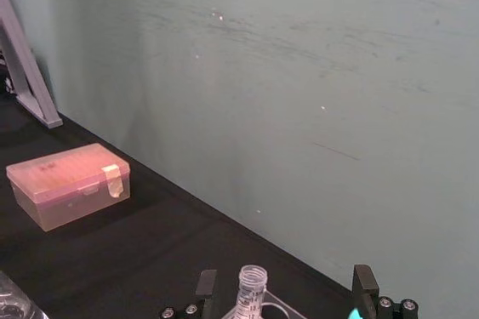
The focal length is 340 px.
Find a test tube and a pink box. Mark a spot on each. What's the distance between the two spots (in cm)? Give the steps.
Test tube: at (253, 277), depth: about 22.1 cm
Pink box: at (63, 186), depth: about 38.8 cm
Gap across the image: about 23.6 cm
Depth gap = 38.8 - 22.1 = 16.7 cm
Distance = sqrt(gap across the image^2 + depth gap^2) = sqrt(23.6^2 + 16.7^2) = 28.9 cm
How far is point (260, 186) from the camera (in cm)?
89.5
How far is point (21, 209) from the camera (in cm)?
41.6
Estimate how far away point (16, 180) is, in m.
0.387
